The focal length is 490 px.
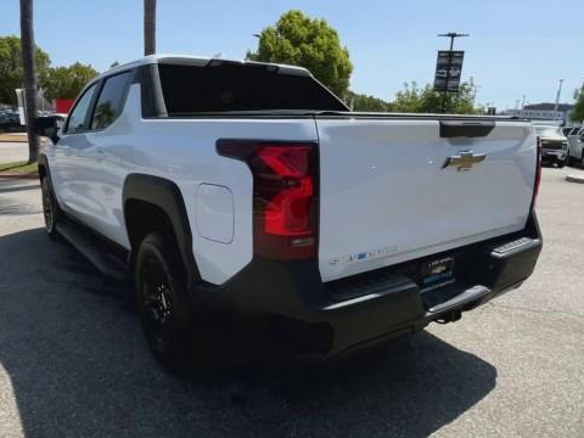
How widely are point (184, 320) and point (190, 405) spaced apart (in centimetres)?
48

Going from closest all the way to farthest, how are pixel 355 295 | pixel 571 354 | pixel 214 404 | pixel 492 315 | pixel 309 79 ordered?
pixel 355 295
pixel 214 404
pixel 571 354
pixel 492 315
pixel 309 79

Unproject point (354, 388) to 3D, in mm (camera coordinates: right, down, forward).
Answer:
(368, 998, 2896)

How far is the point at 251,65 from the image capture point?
14.1ft

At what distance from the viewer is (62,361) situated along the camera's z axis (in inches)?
123

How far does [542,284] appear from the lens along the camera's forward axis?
15.8ft

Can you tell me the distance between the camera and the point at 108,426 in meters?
2.50

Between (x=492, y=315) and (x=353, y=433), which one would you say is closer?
(x=353, y=433)

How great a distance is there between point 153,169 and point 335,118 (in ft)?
4.04

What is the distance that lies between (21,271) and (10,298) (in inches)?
30.4

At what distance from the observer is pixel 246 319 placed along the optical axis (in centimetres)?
225

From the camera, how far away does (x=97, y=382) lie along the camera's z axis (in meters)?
2.90

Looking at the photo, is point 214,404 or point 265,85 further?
point 265,85

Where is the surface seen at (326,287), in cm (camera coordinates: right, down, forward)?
(15, 30, 218)

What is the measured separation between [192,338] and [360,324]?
37.8 inches

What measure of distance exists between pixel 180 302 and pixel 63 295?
215cm

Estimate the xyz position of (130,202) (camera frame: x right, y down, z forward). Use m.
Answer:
(-1.06, -0.11, 3.22)

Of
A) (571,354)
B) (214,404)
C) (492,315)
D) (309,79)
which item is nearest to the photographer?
(214,404)

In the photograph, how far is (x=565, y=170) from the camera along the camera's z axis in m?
18.5

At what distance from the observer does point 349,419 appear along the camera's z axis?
8.55 feet

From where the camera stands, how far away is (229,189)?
217 centimetres

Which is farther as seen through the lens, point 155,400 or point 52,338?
point 52,338

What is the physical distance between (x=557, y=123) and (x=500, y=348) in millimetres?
19732
